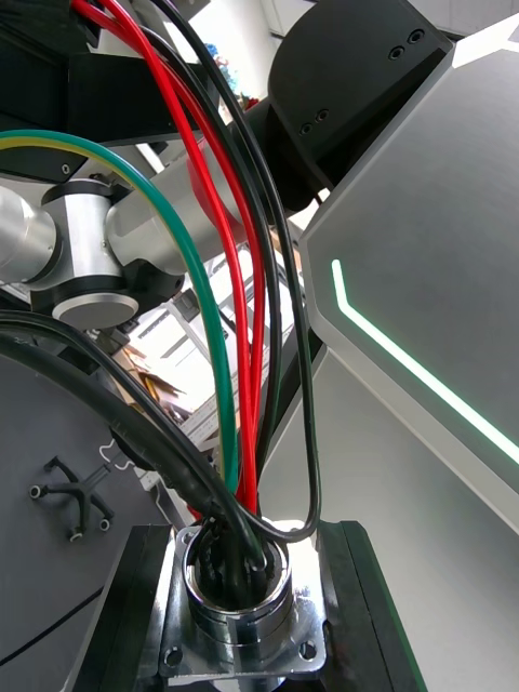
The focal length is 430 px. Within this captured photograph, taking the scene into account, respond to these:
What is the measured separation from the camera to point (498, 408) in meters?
0.128

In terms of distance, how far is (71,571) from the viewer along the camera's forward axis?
163.2 cm

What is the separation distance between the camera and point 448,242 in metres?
0.148

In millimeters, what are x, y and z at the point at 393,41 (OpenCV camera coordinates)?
(77, -171, 236)

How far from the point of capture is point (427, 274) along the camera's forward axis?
0.494 ft

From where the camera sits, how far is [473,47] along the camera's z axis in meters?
0.163

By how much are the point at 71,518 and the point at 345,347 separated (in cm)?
202.4

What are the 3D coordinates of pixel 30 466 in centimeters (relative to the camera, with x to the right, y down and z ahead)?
(-100.1, 54.5, 187.3)

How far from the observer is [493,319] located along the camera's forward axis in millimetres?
134

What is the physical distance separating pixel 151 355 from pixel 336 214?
10.668ft

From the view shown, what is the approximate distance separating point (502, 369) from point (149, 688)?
0.122 meters

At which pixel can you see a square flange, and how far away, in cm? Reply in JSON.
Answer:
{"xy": [238, 600], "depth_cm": 8.3}

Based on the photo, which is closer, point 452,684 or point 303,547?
point 303,547

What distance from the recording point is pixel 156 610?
0.272 feet

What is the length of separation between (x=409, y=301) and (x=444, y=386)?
1.31 inches

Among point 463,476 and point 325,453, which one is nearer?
point 463,476

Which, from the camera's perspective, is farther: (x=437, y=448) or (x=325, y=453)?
(x=325, y=453)

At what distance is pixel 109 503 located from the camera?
2.145 meters
